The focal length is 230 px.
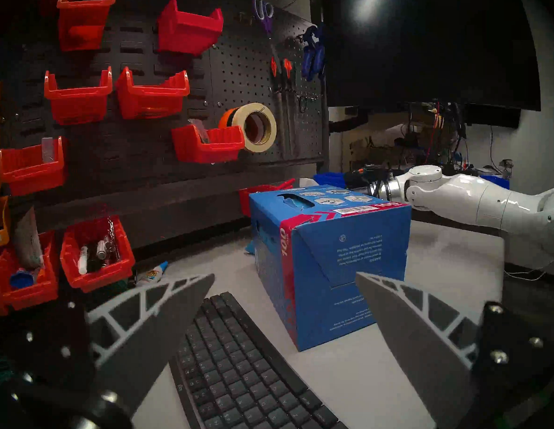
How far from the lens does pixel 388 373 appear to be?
248mm

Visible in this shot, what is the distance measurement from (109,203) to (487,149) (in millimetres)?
2495

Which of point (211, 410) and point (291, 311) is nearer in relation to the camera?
point (211, 410)

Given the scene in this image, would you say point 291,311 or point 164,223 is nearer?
point 291,311

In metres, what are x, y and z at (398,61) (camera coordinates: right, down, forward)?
(0.328, -0.415, 0.542)

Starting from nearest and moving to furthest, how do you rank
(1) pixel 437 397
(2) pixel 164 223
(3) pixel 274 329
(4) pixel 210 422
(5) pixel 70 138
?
(1) pixel 437 397, (4) pixel 210 422, (3) pixel 274 329, (5) pixel 70 138, (2) pixel 164 223

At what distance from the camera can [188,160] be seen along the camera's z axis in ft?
1.60

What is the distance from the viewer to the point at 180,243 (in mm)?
657

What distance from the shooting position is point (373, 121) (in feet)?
3.25

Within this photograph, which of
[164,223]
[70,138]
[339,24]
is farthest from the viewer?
[339,24]

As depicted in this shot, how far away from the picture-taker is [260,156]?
70.5 cm

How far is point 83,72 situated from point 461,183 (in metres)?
0.81

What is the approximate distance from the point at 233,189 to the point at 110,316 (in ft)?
2.02

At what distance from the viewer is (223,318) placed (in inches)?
13.45

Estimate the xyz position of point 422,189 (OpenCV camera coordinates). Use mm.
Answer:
(332, -57, 488)

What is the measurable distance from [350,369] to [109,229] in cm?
44.9

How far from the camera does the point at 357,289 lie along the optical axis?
301mm

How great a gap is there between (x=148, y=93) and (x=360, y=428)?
523 mm

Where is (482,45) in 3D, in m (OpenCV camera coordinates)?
(0.523, -0.436, 0.417)

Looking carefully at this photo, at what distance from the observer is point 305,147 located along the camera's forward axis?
82.9 centimetres

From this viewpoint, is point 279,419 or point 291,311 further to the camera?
point 291,311

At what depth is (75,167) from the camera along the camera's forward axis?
0.40 m

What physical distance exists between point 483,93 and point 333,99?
41.4 cm
